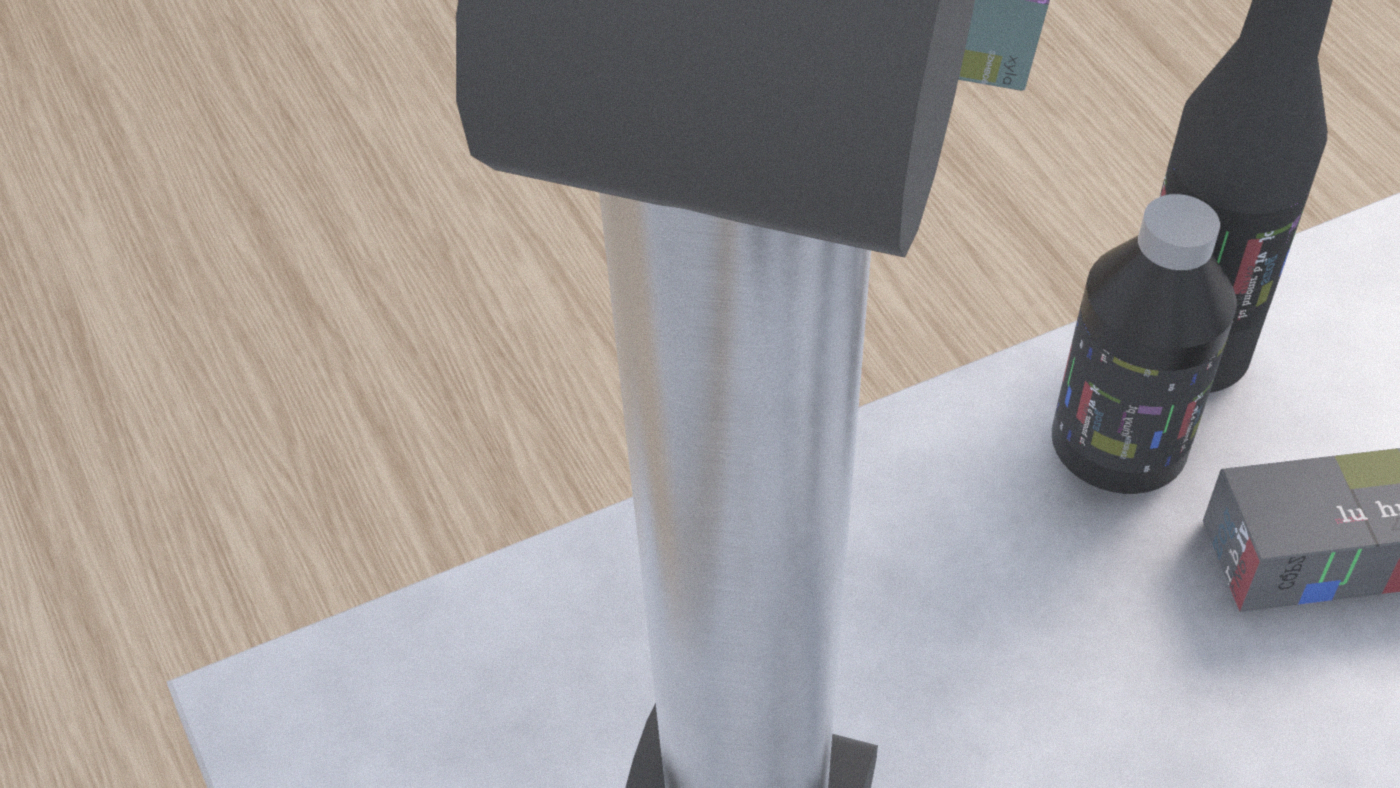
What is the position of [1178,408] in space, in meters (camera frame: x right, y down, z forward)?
(0.201, 0.006, 0.817)

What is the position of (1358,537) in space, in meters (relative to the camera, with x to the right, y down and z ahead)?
(0.270, 0.059, 0.797)

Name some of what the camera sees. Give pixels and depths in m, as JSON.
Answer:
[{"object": "bottle", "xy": [1145, 351], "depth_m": 0.789}]

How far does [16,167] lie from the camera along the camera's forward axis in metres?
2.17

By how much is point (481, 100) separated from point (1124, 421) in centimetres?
56.6

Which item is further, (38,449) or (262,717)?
(38,449)

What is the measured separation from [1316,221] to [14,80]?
1492 mm

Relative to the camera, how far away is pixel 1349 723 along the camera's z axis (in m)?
0.78

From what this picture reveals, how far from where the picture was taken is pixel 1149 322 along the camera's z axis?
2.572 ft

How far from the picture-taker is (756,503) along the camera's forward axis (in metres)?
0.40

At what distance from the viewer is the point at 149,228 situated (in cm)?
210.5

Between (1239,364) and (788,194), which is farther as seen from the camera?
(1239,364)

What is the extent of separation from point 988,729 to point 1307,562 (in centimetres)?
14.9

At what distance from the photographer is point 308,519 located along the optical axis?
185.3 cm

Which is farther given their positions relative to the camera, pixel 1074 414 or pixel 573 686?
pixel 1074 414

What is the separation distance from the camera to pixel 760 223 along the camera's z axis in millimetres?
318

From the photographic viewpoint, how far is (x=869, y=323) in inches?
79.92

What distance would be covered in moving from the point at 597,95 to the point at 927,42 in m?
0.05
